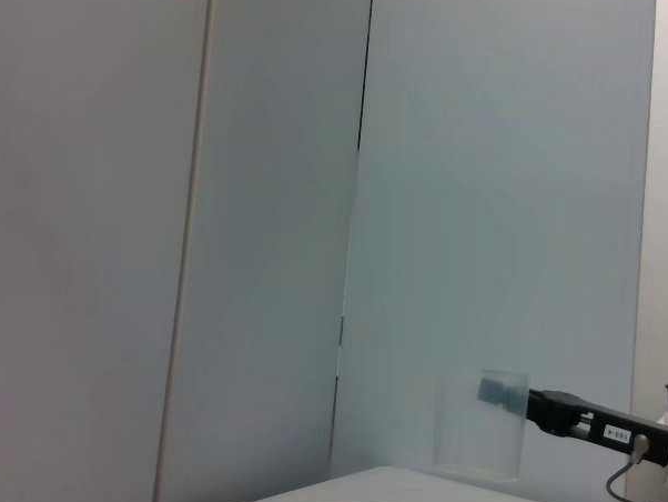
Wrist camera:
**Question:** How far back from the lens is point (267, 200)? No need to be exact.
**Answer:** It's roughly 787 mm from the lens.

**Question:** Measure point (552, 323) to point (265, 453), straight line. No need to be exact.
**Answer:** About 386 mm, straight-line.

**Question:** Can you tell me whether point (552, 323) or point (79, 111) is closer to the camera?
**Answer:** Going with point (79, 111).

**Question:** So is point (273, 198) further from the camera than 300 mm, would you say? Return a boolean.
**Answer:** true

